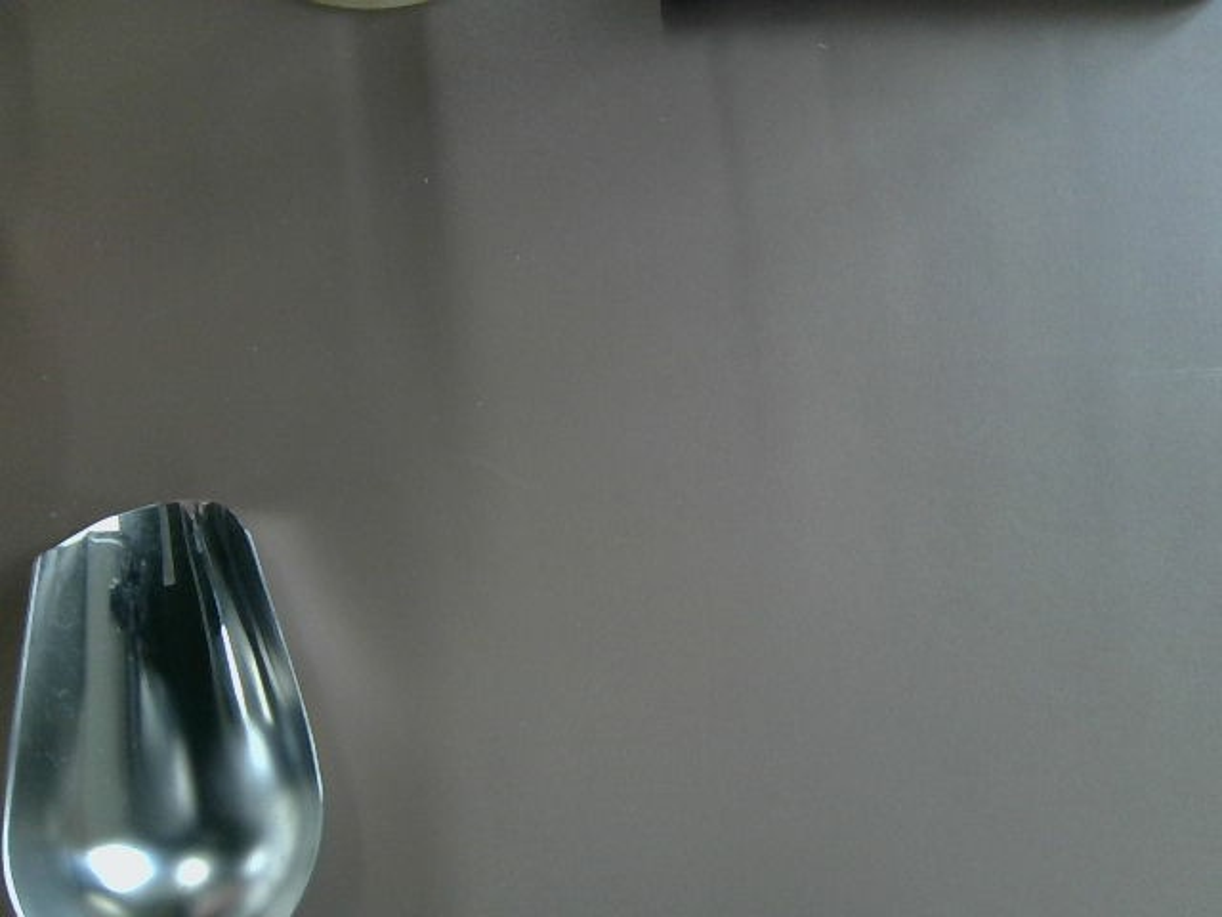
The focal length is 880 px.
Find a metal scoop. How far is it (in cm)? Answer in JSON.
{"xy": [167, 791], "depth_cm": 27.7}
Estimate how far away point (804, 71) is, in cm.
31.0
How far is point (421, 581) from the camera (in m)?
0.31
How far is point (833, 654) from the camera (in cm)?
31.4
